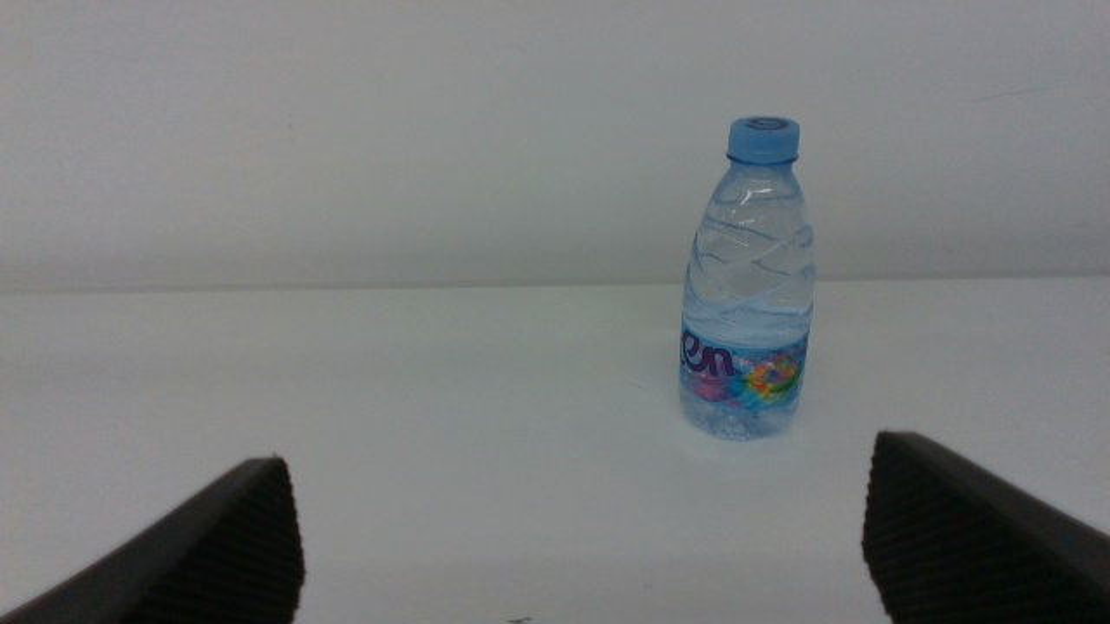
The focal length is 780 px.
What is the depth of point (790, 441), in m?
0.430
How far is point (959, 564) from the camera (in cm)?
9.0
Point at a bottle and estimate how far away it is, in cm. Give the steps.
Location: (748, 285)
Endpoints: (734, 440), (765, 117)
Size in the image = sqrt((765 - 734)**2 + (440 - 117)**2) = 324 px
Real size ~ 16.3 cm
Distance = focal length * real size / size in the image = 780 * 16.3 / 324 = 39.2 cm
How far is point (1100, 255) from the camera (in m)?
0.659
